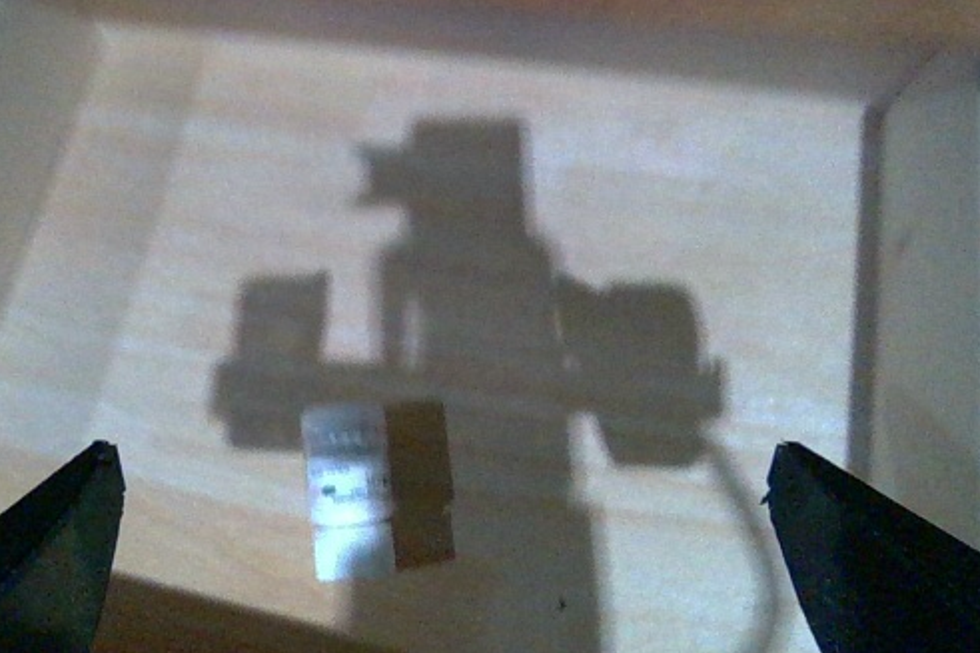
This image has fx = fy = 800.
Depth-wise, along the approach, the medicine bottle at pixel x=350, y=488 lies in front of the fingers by 130 mm.
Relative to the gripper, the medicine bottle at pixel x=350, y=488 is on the left.
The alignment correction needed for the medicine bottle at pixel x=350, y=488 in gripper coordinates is 17 mm left and 127 mm down.
